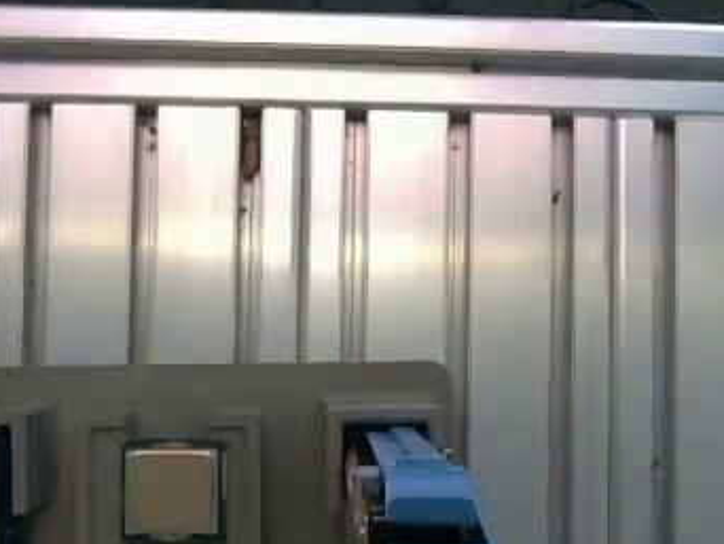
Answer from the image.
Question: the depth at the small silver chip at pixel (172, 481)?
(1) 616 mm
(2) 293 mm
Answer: 2

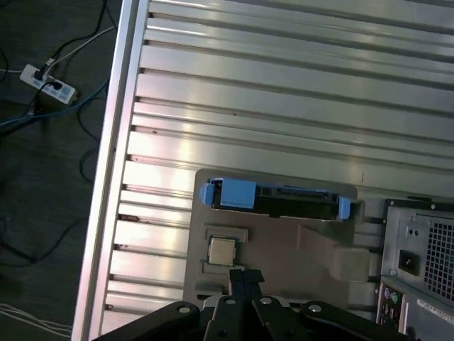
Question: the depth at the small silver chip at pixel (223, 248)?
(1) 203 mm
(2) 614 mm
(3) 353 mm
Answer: 3

